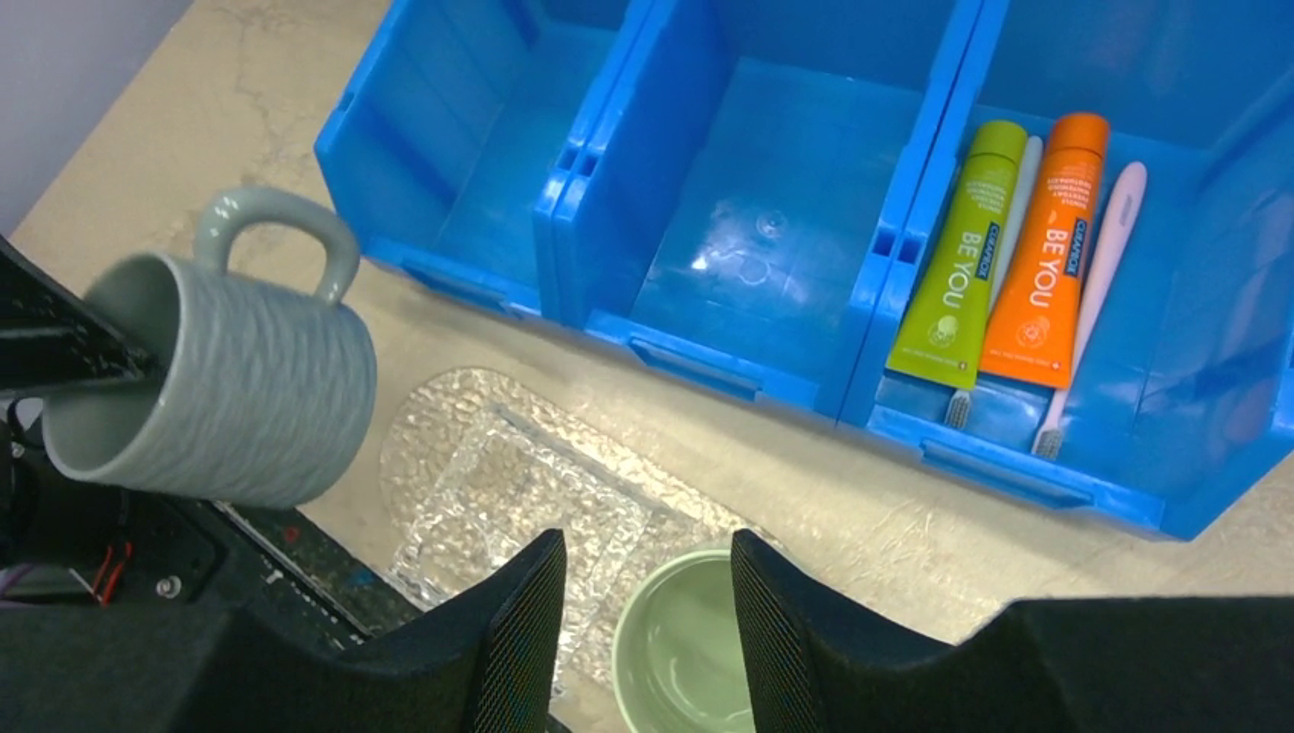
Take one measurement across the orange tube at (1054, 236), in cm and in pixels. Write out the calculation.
True span ≈ 14.9 cm
Edges: (1023, 379), (1082, 114)
Span in pixels = sqrt((1082 - 1023)^2 + (379 - 114)^2) = 271 px
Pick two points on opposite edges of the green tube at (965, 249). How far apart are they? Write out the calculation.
True span ≈ 14.9 cm
Edges: (929, 379), (1002, 122)
Span in pixels = sqrt((1002 - 929)^2 + (379 - 122)^2) = 267 px
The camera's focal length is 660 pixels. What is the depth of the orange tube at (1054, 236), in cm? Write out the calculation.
Distance from the camera = focal length * true span / span in pixels = 660 * 14.9 / 271 = 36.3 cm
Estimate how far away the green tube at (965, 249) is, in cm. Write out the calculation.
Distance from the camera = focal length * true span / span in pixels = 660 * 14.9 / 267 = 36.8 cm
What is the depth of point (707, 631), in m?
0.339
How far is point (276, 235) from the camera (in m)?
0.489
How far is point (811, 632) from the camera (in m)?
0.081
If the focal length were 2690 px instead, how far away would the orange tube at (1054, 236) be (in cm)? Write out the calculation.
Distance from the camera = focal length * true span / span in pixels = 2690 * 14.9 / 271 = 147.9 cm
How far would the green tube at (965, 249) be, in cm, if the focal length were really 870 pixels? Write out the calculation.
Distance from the camera = focal length * true span / span in pixels = 870 * 14.9 / 267 = 48.6 cm
